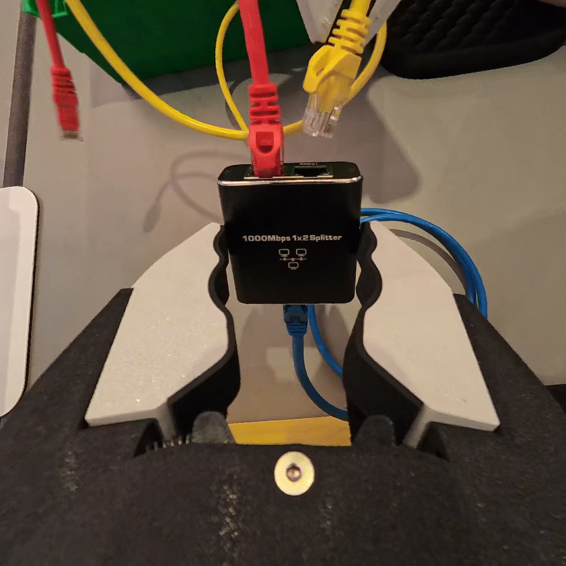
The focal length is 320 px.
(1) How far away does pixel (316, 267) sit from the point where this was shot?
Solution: It's roughly 5 in from the lens.
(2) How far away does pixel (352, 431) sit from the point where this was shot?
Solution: It's roughly 10 in from the lens.
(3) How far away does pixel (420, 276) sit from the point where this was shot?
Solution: It's roughly 4 in from the lens.
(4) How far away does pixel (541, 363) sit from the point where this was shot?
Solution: It's roughly 10 in from the lens.
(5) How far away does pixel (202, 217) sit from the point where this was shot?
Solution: It's roughly 12 in from the lens.
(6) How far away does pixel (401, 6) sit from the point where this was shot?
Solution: It's roughly 11 in from the lens.
